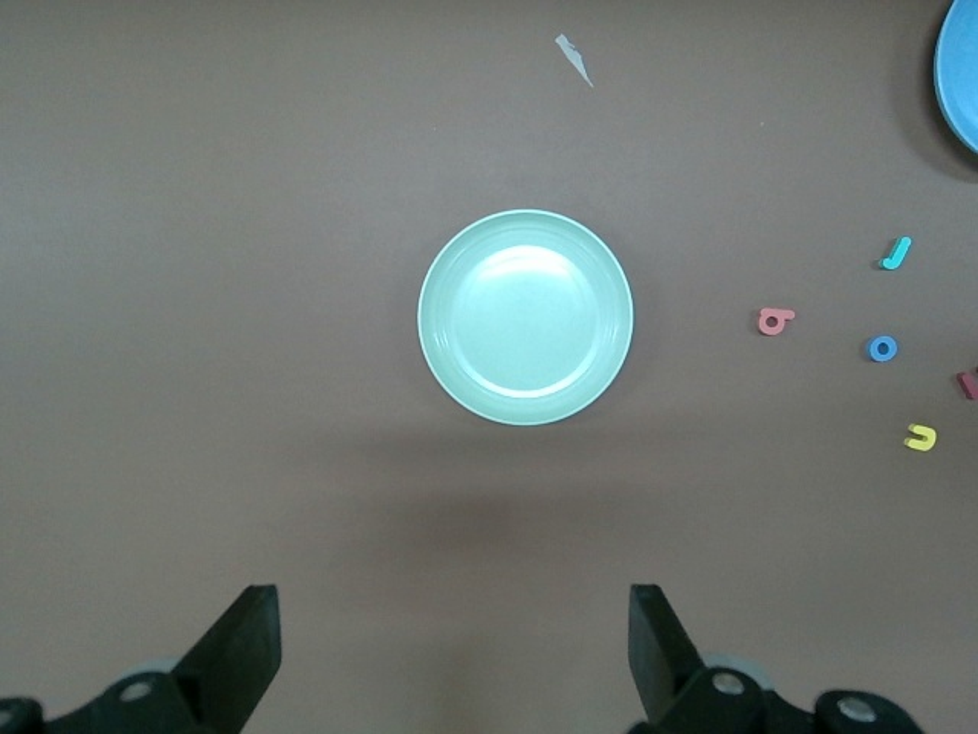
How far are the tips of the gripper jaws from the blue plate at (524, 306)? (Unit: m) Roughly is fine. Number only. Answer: 0.42
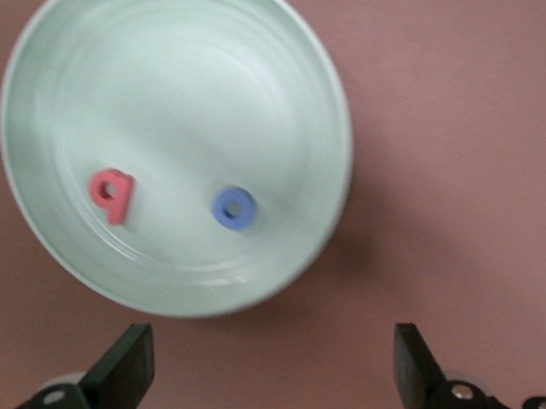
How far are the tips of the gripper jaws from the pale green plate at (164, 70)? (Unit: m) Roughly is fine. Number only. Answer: 0.16
